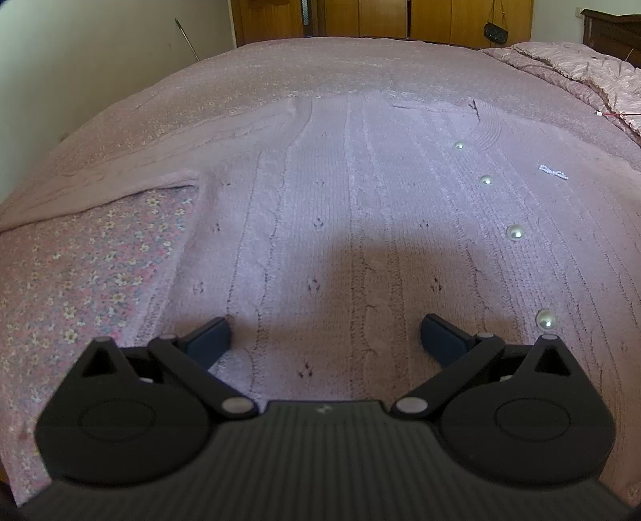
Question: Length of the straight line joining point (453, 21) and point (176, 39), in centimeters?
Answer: 241.3 cm

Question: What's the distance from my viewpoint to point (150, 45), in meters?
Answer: 1.550 m

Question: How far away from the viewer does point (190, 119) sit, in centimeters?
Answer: 38.3 cm

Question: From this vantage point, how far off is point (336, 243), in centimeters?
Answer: 18.8 cm

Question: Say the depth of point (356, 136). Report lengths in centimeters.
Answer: 29.3 cm

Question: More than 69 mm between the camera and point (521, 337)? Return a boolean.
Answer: true

